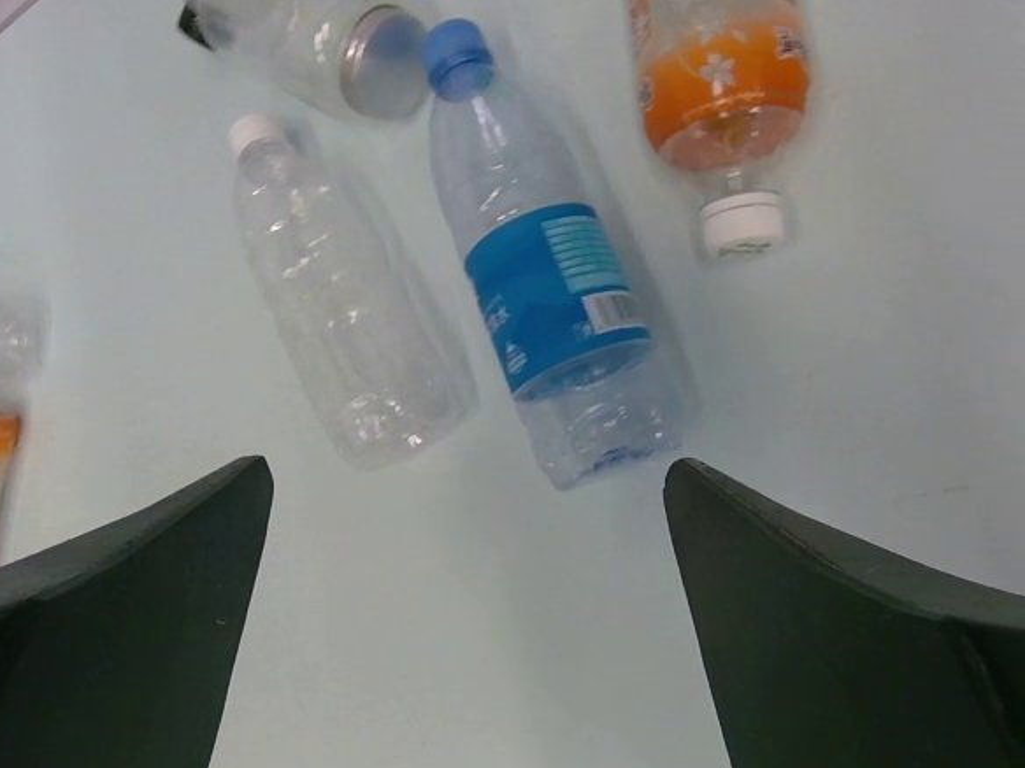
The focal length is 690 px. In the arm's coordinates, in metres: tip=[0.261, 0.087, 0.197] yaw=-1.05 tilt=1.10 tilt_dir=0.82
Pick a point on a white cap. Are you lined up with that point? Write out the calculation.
White cap: pixel (255, 134)
Going straight down, the gripper lands at: (668, 477)
Gap right in the picture ≈ -0.206 m
Gap up in the picture ≈ 0.190 m
Picture right, in the arm's axes = (cos(yaw), sin(yaw)) = (cos(-1.05), sin(-1.05)) = (0.498, -0.867)
Picture up, in the arm's axes = (-sin(yaw), cos(yaw)) = (0.867, 0.498)
Move = gap right × picture right + gap up × picture up = -0.206 × (0.498, -0.867) + 0.190 × (0.867, 0.498) = (0.062, 0.273) m
New position = tip + move = (0.261, 0.087) + (0.062, 0.273) = (0.323, 0.360) m
Length of the move = √(0.062² + 0.273²) = 0.280 m
Lined up (within 0.02 m)? 0.280 ≥ 0.02, so no
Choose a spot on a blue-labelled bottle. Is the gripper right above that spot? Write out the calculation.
Blue-labelled bottle: pixel (551, 304)
Going straight down, the gripper lands at: (668, 477)
Gap right in the picture ≈ -0.026 m
Gap up in the picture ≈ 0.067 m
Picture right, in the arm's axes = (cos(yaw), sin(yaw)) = (cos(-1.05), sin(-1.05)) = (0.498, -0.867)
Picture up, in the arm's axes = (-sin(yaw), cos(yaw)) = (0.867, 0.498)
Move = gap right × picture right + gap up × picture up = -0.026 × (0.498, -0.867) + 0.067 × (0.867, 0.498) = (0.045, 0.056) m
New position = tip + move = (0.261, 0.087) + (0.045, 0.056) = (0.306, 0.143) m
Length of the move = √(0.045² + 0.056²) = 0.072 m
Lined up (within 0.02 m)? 0.072 ≥ 0.02, so no
